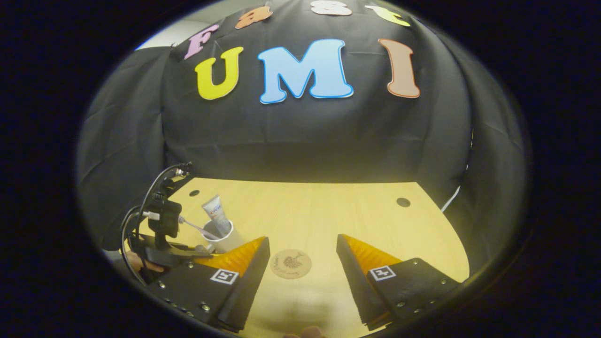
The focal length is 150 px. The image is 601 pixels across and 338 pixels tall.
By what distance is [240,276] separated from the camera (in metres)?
0.07

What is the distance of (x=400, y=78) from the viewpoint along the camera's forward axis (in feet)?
1.13

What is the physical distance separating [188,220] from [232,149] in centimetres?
42.8

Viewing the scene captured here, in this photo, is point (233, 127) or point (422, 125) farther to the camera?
point (233, 127)

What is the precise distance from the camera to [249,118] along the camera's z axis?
1.938 ft

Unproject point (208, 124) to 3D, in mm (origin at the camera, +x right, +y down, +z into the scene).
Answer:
(-476, -287, 635)

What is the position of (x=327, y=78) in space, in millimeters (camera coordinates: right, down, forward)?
(93, -377, 428)

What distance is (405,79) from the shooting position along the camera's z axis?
33.8cm

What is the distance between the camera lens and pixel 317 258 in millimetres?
284

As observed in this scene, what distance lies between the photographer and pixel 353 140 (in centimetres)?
52.3

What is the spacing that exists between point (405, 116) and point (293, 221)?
1.852 ft

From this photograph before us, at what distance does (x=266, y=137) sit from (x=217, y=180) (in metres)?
0.36

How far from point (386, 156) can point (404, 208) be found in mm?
238

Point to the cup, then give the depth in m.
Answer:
[225,241], 0.253 m

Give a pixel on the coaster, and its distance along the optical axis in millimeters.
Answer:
[291,264], 267 millimeters

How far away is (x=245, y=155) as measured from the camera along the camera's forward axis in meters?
0.67

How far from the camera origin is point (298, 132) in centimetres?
56.5

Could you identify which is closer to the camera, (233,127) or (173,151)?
(233,127)

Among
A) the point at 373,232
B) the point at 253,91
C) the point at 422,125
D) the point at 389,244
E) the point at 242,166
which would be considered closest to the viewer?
the point at 389,244
